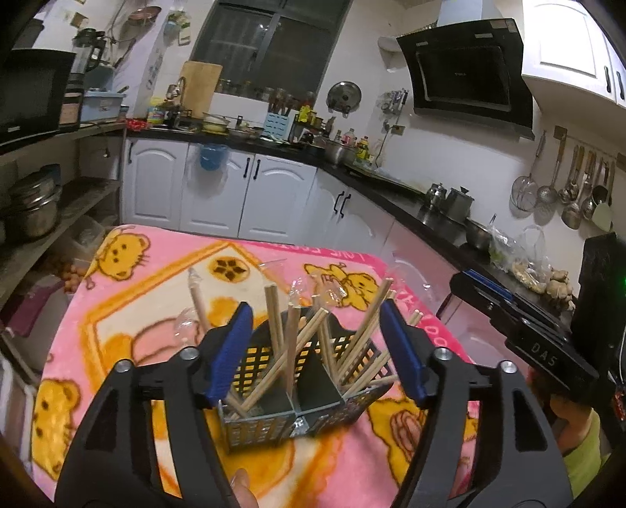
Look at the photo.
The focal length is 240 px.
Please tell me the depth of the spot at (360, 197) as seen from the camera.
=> Somewhere near 106.0 cm.
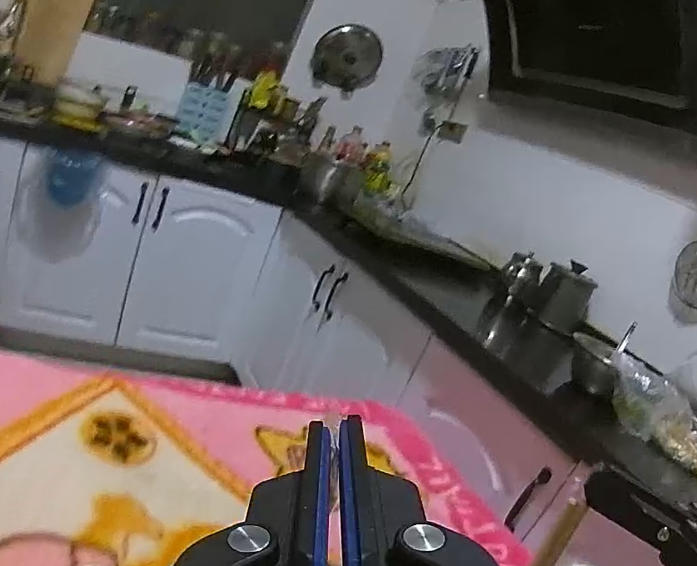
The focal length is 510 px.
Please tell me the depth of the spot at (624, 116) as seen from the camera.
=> Somewhere near 115.8 cm.
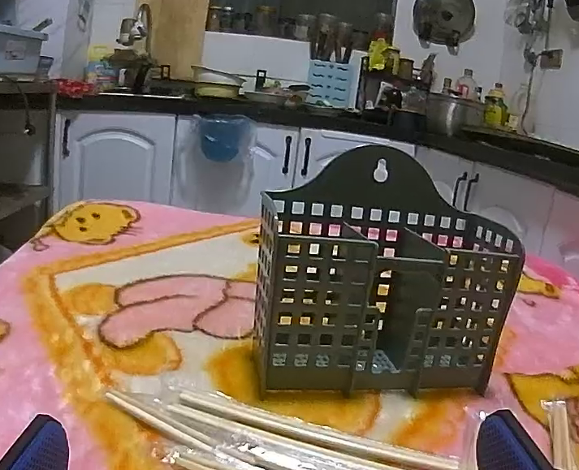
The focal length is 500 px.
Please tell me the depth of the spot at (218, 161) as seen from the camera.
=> Somewhere near 159.8 cm.
